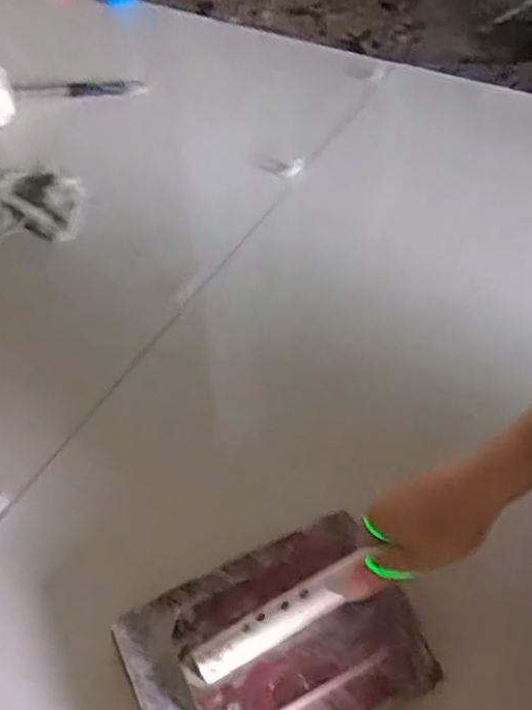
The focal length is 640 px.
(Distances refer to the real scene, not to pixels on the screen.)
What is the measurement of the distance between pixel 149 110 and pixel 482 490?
3.020ft

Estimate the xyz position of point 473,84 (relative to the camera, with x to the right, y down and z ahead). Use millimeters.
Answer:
(419, -541, 1315)

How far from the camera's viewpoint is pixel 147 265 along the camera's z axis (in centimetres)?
82.5

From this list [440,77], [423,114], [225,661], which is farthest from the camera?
[423,114]

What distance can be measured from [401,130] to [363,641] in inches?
51.37

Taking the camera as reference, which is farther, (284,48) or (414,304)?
(284,48)

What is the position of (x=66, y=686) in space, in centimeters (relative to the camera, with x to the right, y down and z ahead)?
(-17.4, 29.1, 54.1)

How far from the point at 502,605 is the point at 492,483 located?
0.199 metres

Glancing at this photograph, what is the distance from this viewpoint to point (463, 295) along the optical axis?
103.3 centimetres

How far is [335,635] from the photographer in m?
0.470

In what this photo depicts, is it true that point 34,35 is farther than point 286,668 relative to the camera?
Yes

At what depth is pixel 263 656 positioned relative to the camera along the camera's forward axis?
17.88 inches

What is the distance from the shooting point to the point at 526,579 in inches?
22.29

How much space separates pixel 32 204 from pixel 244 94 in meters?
0.860

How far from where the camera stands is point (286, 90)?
4.925ft

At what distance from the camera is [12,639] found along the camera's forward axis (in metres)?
0.551

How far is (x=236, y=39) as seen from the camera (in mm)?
1407

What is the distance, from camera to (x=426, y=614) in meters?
0.583

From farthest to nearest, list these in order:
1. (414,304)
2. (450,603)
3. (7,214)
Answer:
(414,304) → (7,214) → (450,603)

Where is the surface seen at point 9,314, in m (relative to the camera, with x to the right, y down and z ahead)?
(-0.317, -0.048, 0.812)

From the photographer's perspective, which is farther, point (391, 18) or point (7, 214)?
point (391, 18)

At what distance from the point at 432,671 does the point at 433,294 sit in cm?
66.0

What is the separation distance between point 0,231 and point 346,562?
650mm
